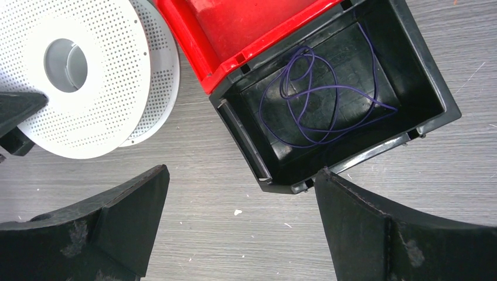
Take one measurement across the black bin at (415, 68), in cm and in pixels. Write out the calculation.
Real size ~ 17.8 cm
Edges: (236, 142), (426, 47)
Size in the image = sqrt((426 - 236)**2 + (142 - 47)**2) = 212 px
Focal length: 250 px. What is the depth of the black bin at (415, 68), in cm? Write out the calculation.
Depth = focal length * real size / size in the image = 250 * 17.8 / 212 = 21.0 cm
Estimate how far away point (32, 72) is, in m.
0.268
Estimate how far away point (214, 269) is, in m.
0.349
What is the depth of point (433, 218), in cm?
7.6
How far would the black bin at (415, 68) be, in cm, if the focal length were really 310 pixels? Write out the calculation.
Depth = focal length * real size / size in the image = 310 * 17.8 / 212 = 26.0 cm
